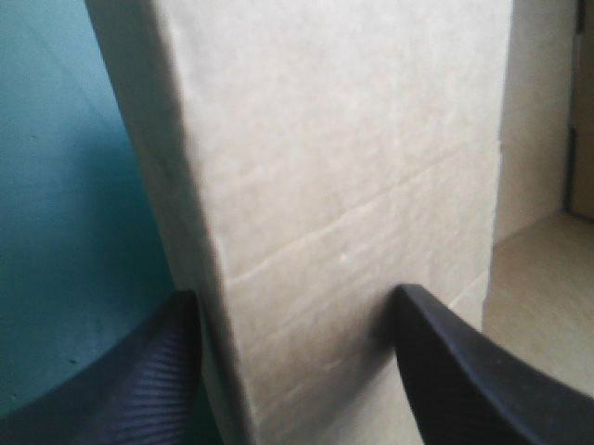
**How far is the point at (464,167) from where the picture was taken (cm)? Reply in plain English.**
About 13.3cm from the camera.

**Does the point at (245,69) or the point at (415,324) sit farther from the camera? Reply in plain English.**
That would be the point at (415,324).

**In this picture, how far from the camera is the thick folded wall at pixel (354,139) (cm)? Reply in plain English.**
Approximately 9.9cm.

**From the camera's viewpoint, is the point at (324,426) closer in than the point at (518,423)? Answer yes or no.**
no

**How much is the distance from the thick folded wall at pixel (354,139) to the point at (324,426) (cm)? Reply in plain English.**
Approximately 7.3cm.

**am i right that the point at (448,228) is further from camera than the point at (23,92)
Answer yes or no.**
no

